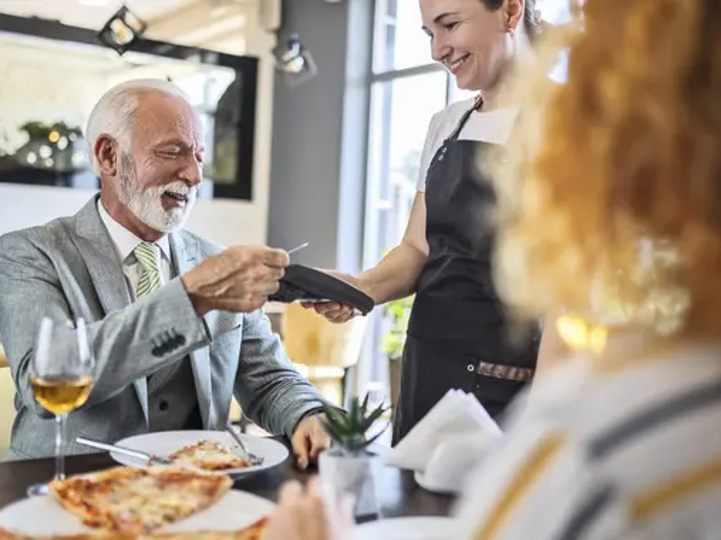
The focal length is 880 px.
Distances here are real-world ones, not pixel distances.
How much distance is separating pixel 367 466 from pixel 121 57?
5260 millimetres

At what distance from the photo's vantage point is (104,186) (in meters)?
2.05

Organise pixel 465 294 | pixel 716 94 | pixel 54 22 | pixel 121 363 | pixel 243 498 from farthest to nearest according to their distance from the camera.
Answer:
pixel 54 22 > pixel 465 294 > pixel 121 363 > pixel 243 498 > pixel 716 94

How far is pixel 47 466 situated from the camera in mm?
1343

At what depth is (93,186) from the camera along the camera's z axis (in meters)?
5.75

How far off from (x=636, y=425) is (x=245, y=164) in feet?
20.0

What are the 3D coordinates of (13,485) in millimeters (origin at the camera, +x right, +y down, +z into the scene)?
(-497, 309, 1239)

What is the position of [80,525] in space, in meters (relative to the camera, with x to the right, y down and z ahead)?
(-0.34, 0.31, 1.05)

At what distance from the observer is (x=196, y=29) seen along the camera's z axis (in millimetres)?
6323

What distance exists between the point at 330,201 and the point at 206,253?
393 centimetres

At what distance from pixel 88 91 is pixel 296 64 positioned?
1.39 m

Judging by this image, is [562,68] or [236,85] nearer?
[562,68]

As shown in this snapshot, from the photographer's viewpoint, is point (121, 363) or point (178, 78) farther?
point (178, 78)

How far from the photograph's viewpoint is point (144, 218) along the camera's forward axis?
6.43 feet

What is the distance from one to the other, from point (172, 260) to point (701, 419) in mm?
1638

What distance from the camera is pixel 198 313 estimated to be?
1.55 metres

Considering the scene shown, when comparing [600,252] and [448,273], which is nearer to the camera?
[600,252]

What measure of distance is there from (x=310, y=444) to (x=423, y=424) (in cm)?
28

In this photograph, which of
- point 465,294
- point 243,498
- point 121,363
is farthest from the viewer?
point 465,294

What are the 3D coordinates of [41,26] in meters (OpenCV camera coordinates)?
(-2.03, -1.55, 5.50)

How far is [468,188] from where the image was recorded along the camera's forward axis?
203 cm

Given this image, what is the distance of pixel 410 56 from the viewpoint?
5.75 meters

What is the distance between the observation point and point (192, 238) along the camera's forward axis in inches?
83.7
